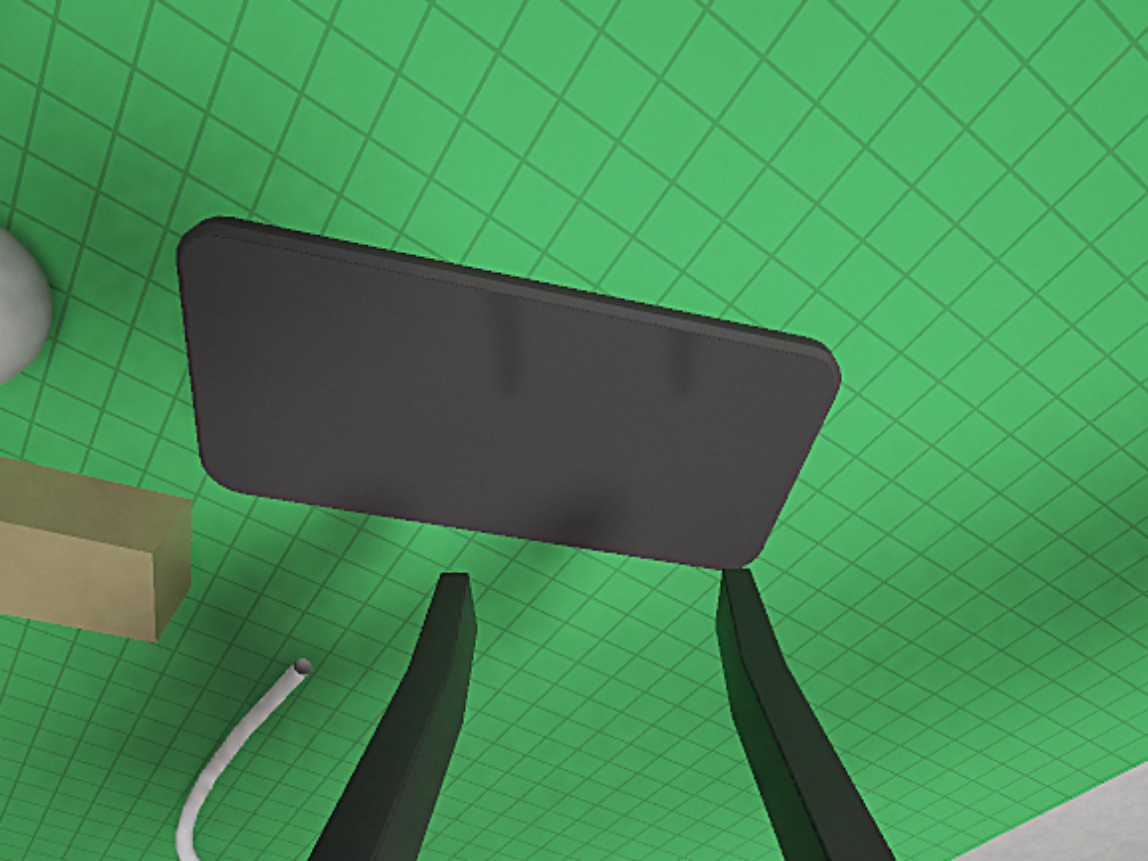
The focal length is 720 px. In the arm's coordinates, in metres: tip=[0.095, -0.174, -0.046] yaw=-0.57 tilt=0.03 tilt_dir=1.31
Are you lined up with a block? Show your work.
Block: pixel (72, 547)
Going straight down, the gripper lands at: (595, 461)
Offset right in the picture ≈ -0.130 m
Offset up in the picture ≈ -0.016 m
Picture right, in the arm's axes = (cos(yaw), sin(yaw)) = (cos(-0.57), sin(-0.57)) = (0.842, -0.540)
Picture up, in the arm's axes = (-sin(yaw), cos(yaw)) = (0.540, 0.842)
Move = offset right × picture right + offset up × picture up = -0.130 × (0.842, -0.540) + (-0.016) × (0.540, 0.842) = (-0.118, 0.057) m
Target = tip + move = (0.095, -0.174) + (-0.118, 0.057) = (-0.023, -0.117) m
Length of the move = √((-0.118)² + 0.057²) = 0.131 m
Lined up (within 0.02 m)? 0.131 ≥ 0.02, so no
